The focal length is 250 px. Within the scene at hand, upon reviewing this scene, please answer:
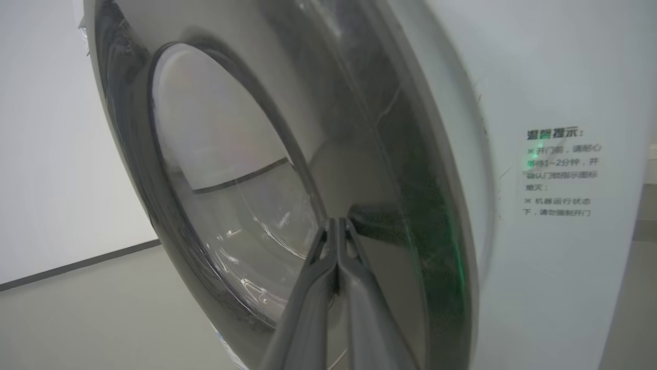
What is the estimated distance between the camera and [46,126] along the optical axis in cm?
89.9

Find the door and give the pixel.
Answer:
(410, 205)
